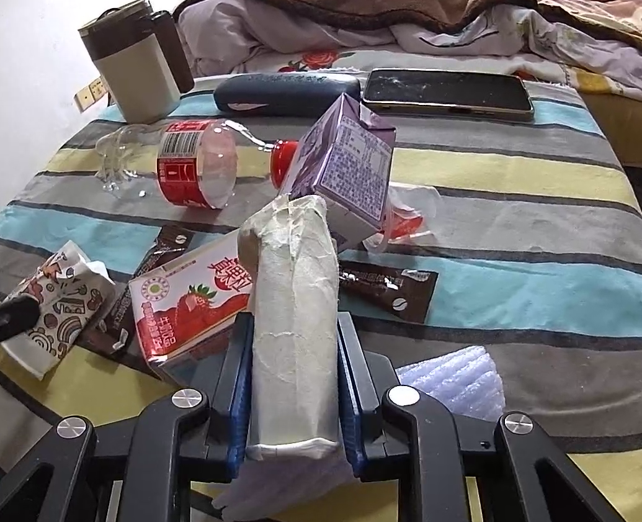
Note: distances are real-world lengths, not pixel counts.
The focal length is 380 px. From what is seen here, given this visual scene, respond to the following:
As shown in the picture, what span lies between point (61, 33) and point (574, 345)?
1754mm

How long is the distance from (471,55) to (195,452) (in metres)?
0.801

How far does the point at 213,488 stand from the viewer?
136mm

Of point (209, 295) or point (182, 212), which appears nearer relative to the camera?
point (209, 295)

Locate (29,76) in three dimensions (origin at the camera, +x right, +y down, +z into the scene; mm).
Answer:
(-1076, -671, 991)

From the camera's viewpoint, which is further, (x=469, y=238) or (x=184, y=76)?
(x=184, y=76)

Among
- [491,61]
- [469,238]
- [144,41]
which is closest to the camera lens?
[469,238]

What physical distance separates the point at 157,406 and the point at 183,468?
0.015 m

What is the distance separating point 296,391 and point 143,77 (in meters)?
0.382

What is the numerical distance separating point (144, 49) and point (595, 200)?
0.422 m

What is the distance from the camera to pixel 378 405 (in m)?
0.081

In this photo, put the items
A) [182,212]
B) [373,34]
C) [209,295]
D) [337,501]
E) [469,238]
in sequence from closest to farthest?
[337,501]
[209,295]
[469,238]
[182,212]
[373,34]

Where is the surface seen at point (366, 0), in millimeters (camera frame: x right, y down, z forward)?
(114, -566, 699)

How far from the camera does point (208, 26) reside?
632 mm

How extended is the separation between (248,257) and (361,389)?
6.1cm

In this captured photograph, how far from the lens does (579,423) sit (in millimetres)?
129

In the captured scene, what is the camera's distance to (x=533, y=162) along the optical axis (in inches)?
9.55

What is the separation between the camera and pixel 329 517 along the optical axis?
0.408 feet

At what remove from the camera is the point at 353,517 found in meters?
0.124

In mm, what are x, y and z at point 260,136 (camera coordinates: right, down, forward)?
(-51, -107, 315)

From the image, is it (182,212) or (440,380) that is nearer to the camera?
(440,380)

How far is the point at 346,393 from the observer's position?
0.086 meters

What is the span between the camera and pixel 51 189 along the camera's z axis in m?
0.316
